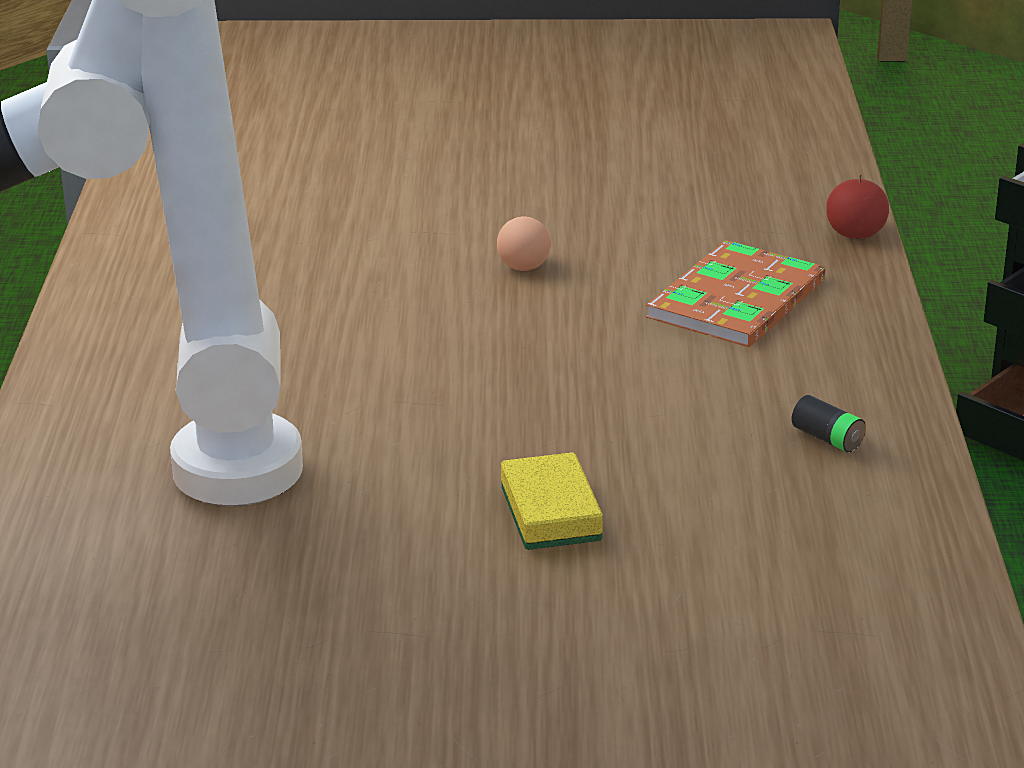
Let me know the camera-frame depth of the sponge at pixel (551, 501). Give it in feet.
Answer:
6.3
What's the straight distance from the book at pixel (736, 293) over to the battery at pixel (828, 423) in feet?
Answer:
0.9
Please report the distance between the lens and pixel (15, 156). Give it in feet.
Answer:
5.9
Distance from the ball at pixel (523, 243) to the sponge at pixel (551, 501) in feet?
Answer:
1.5
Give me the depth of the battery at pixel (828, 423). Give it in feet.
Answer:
6.6
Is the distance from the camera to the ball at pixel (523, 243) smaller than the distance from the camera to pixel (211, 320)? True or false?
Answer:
false
